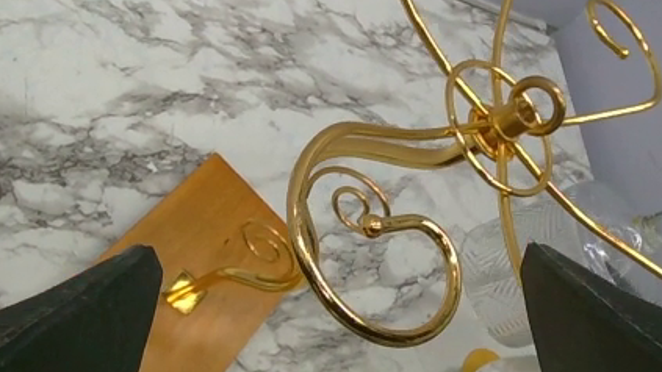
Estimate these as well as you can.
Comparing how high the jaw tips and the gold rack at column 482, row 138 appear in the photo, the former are lower.
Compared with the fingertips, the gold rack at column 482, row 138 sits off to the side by 5.0 cm right.
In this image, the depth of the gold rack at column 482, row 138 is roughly 23.1 cm.
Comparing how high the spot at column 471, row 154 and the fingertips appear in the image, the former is higher.
